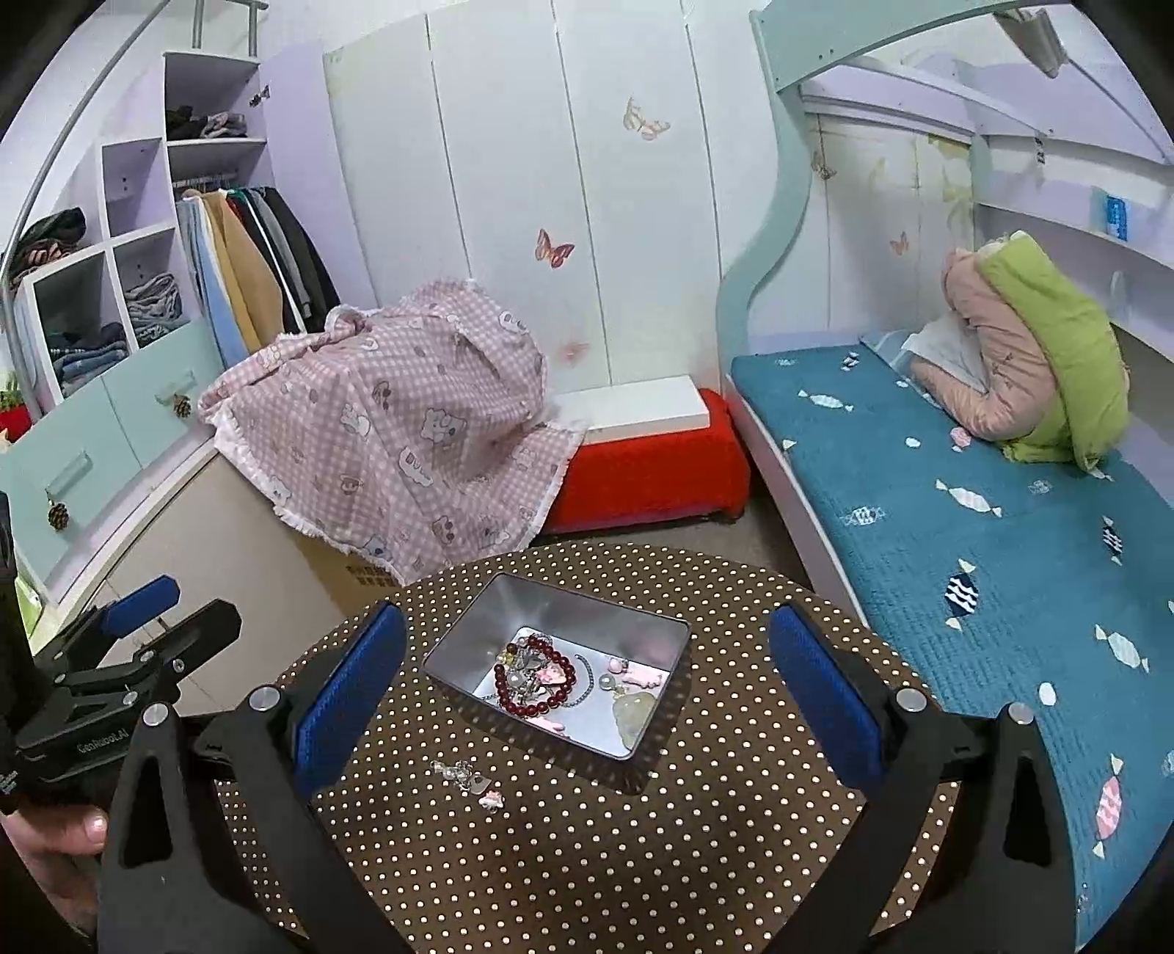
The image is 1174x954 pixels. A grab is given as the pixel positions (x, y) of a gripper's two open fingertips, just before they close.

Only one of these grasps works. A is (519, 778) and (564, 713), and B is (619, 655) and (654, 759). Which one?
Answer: A

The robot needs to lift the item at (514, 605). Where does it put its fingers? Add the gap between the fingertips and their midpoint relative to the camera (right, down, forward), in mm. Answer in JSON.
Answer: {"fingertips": [[583, 680], [693, 728]], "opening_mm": 87, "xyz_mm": [33, 152, 275]}

